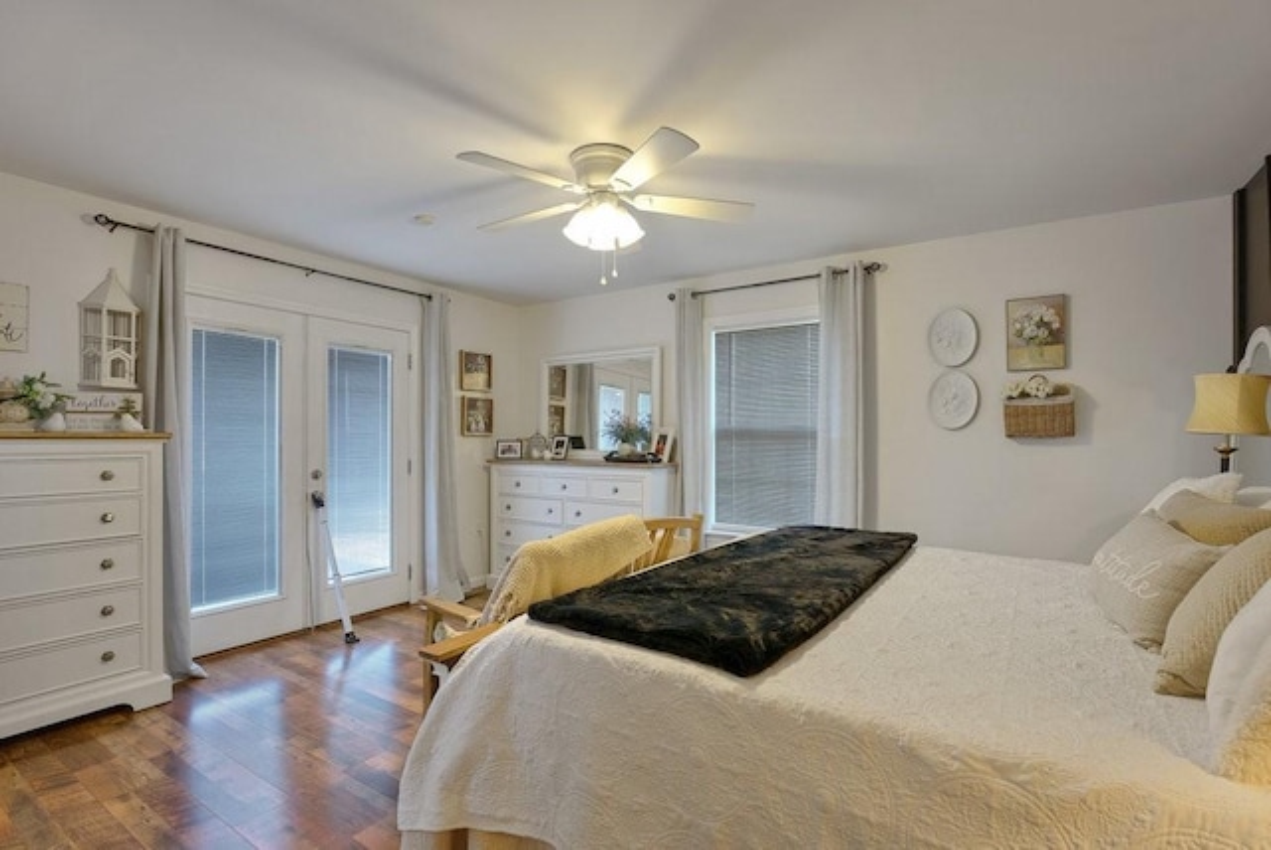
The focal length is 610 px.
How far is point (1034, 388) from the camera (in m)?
3.389
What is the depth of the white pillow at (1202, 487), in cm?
222.3
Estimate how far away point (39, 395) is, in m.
2.788
